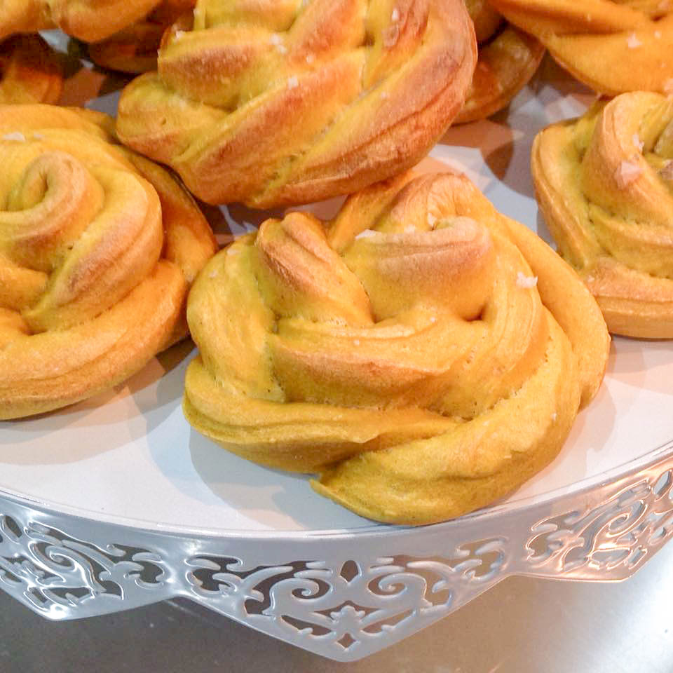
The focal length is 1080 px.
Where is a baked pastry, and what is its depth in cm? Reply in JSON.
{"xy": [397, 348], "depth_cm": 25.5}
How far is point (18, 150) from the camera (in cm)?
27.5
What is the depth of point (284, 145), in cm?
27.4
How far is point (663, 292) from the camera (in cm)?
28.7
